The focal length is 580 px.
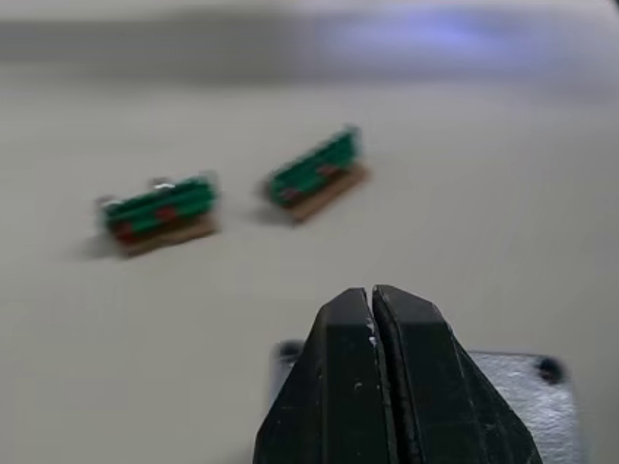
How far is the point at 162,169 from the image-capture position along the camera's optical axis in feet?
0.815

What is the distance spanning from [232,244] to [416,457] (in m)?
0.170

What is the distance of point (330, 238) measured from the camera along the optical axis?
22.3 cm

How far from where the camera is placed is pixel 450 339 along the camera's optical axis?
0.073 meters

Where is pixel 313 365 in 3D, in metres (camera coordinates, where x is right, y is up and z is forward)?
(0.001, -0.017, 0.071)

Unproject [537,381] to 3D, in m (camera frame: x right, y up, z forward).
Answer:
(0.061, -0.040, 0.149)

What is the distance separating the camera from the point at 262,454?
62mm

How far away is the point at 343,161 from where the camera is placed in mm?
235

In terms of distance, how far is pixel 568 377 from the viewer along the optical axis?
16.2 centimetres

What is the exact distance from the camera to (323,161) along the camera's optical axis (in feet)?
0.754

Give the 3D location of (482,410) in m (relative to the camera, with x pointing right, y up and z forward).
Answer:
(0.020, -0.020, 0.064)

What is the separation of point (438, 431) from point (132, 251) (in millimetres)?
180

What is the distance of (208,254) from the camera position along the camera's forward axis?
0.220m

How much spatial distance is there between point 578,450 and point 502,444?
10.5 cm

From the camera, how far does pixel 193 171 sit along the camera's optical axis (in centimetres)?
24.8
